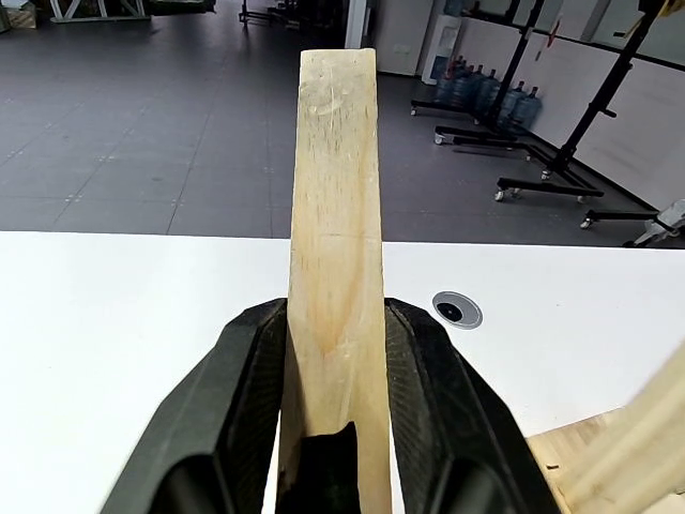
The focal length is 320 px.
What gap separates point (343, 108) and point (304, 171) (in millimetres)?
28

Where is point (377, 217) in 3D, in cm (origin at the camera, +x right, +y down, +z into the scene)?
(1.1, -1.9, 10.1)

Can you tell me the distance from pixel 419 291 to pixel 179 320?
26.7cm

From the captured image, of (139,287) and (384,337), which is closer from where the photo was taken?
(384,337)

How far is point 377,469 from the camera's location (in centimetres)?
7.9

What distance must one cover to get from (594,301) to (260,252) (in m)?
0.446

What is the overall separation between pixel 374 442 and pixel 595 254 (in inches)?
23.64

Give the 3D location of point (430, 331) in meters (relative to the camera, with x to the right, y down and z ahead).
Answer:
(0.021, 0.012, 0.077)

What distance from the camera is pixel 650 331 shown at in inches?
16.04

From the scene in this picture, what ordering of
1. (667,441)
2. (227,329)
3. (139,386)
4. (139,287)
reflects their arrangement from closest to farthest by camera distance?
(227,329)
(667,441)
(139,386)
(139,287)

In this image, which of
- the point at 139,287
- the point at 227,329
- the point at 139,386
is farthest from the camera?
the point at 139,287

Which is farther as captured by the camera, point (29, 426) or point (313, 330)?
point (29, 426)

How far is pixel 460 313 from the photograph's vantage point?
381 millimetres

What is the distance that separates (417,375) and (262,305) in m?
0.046

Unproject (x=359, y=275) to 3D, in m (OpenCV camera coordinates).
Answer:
(0.005, -0.001, 0.095)

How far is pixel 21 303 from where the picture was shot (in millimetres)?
307

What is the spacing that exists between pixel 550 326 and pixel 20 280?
0.581m

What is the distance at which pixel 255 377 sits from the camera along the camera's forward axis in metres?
0.066

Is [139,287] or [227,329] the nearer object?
[227,329]

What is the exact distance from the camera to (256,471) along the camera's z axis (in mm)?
66

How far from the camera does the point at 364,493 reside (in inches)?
3.05

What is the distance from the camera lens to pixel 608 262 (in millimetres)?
510

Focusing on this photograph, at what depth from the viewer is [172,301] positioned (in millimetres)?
334
